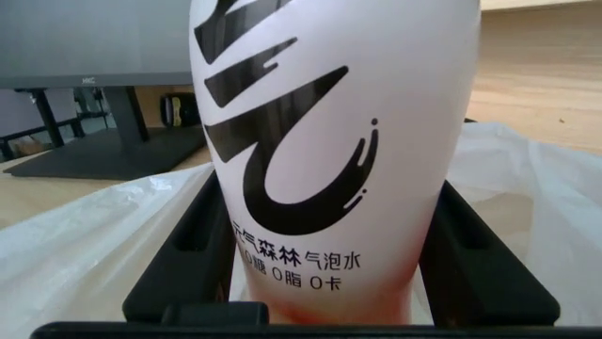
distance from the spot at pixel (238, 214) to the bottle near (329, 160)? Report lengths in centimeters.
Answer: 3.1 cm
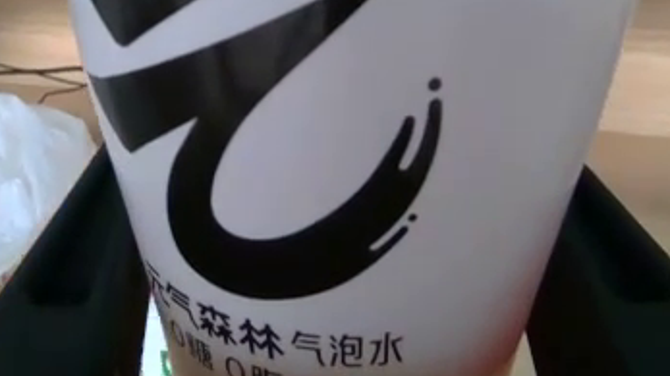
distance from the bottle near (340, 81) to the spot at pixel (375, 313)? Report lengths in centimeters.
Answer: 3.0 cm
